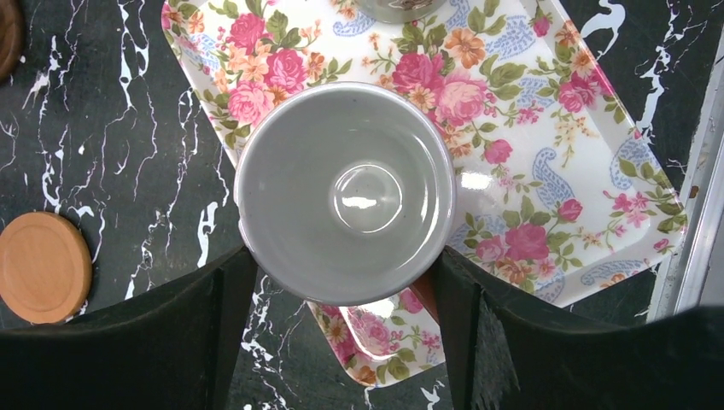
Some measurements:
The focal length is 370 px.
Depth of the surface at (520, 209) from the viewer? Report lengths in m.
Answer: 0.221 m
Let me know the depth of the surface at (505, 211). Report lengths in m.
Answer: 0.222 m
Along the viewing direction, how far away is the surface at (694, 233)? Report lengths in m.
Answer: 0.222 m
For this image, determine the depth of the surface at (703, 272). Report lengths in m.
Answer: 0.222 m
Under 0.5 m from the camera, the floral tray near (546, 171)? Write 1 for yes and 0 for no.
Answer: 1
